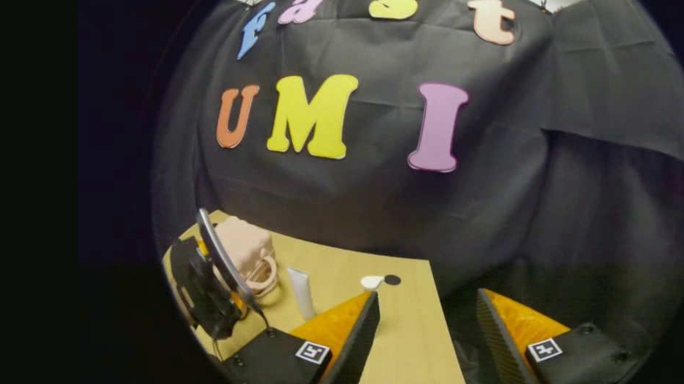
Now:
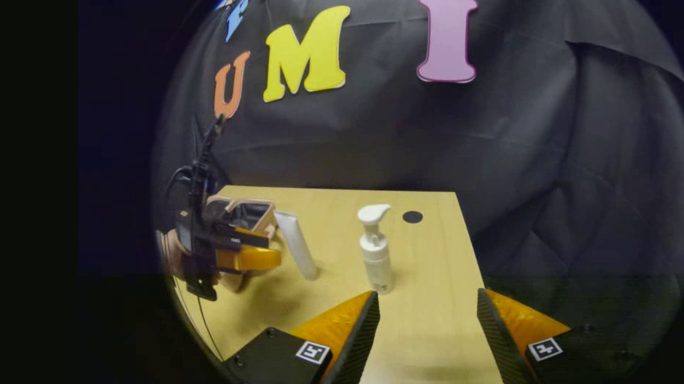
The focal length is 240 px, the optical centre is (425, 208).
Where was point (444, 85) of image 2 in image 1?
[429, 172]
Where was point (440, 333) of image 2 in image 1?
[415, 376]
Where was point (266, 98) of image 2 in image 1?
[270, 146]
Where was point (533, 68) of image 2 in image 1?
[508, 155]
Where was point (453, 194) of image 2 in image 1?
[427, 262]
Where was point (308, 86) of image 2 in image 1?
[311, 149]
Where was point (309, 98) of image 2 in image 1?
[310, 160]
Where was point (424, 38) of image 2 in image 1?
[417, 128]
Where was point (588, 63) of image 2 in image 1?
[558, 149]
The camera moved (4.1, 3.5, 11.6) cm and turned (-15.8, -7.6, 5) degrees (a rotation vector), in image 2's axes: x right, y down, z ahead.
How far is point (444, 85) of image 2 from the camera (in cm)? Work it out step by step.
Match in image 1: (429, 172)
Lens distortion: too large to triangulate
Depth by eye ≈ 61.9 cm
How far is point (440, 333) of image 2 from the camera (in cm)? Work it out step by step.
Match in image 1: (415, 376)
Lens distortion: too large to triangulate
Depth by eye ≈ 37.0 cm
